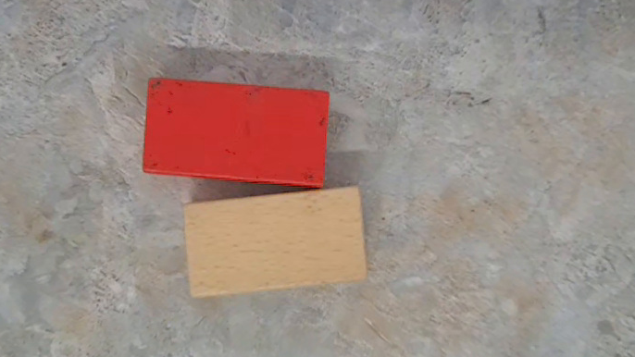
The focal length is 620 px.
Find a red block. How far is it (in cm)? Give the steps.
Position in the image: (219, 131)
Edges: (146, 126), (326, 140)
Span in the image = √((326 − 146)² + (140 − 126)²) = 181 px
Physical span ≈ 6.0 cm
Distance from the camera = focal length × physical span / span in the image = 620 × 6.0 / 181 = 20.6 cm
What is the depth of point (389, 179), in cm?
22.3
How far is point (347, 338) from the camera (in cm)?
22.2
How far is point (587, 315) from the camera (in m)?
0.22
